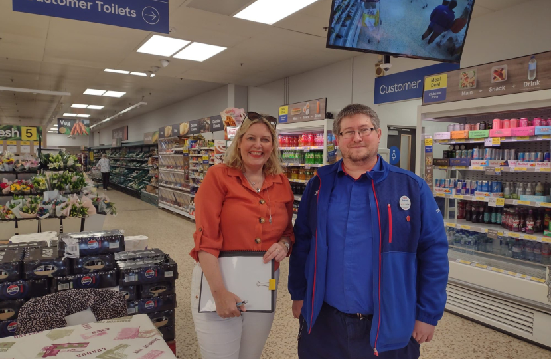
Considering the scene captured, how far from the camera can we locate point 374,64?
668 cm

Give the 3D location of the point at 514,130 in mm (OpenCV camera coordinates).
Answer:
(2221, -454, 3529)

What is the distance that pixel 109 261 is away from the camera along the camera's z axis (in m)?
2.76

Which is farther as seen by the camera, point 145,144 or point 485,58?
point 145,144

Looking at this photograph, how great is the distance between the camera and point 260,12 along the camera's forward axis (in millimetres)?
5133

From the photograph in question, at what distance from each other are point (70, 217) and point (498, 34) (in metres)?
5.96

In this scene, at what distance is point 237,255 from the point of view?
173 cm

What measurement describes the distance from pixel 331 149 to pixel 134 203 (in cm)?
949

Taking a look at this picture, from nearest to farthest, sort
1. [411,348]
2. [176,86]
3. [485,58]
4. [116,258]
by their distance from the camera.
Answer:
1. [411,348]
2. [116,258]
3. [485,58]
4. [176,86]

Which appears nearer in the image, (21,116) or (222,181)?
(222,181)

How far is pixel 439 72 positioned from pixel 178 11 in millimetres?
3744

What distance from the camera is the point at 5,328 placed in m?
2.43

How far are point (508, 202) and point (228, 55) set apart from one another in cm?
549

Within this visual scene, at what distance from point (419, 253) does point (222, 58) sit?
6.62m

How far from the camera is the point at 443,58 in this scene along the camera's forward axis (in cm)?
319

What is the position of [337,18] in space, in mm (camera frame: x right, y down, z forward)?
(441, -1144, 2695)

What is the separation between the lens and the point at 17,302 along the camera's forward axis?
2459 mm

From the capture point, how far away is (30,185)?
5.43m

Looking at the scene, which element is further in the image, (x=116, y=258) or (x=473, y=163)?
(x=473, y=163)

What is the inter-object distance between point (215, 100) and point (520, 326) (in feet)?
31.8

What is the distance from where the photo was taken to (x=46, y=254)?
268cm

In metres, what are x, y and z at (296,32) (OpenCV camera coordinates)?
(0.33, -2.29, 5.92)

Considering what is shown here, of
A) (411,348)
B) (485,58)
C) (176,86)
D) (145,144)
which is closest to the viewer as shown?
(411,348)
